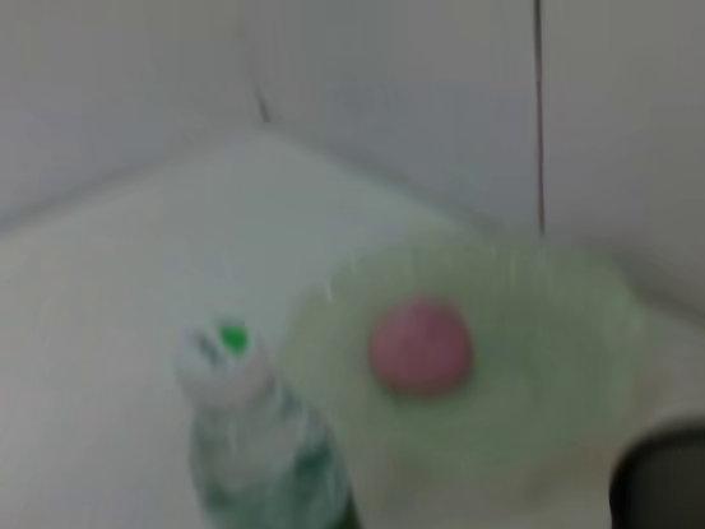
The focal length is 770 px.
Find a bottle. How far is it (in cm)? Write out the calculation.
Location: (269, 509)
Edge pixels: (197, 493), (335, 441)
Apparent span = sqrt((335 - 197)^2 + (493 - 441)^2) = 147 px
True span ≈ 5.7 cm
Depth = focal length * true span / apparent span = 770 * 5.7 / 147 = 29.9 cm
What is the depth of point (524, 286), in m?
0.525
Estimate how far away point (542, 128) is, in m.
0.513
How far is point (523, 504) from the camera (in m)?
0.418
